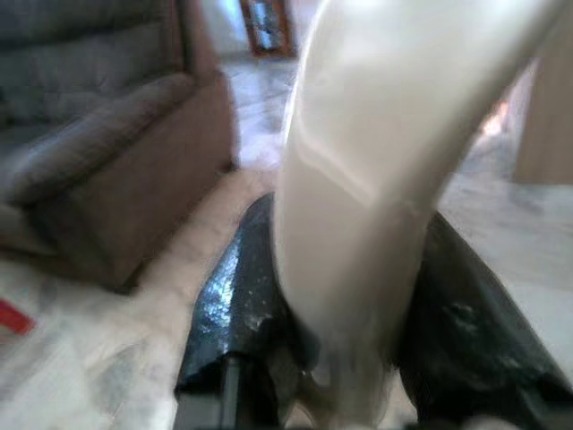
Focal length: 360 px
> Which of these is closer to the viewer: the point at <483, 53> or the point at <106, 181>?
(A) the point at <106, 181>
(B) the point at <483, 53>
(B)
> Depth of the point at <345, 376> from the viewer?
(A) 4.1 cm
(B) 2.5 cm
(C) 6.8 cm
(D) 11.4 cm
(C)
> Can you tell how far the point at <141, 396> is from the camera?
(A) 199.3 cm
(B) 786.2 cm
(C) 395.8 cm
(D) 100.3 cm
(D)
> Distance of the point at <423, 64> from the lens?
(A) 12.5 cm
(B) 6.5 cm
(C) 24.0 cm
(B)
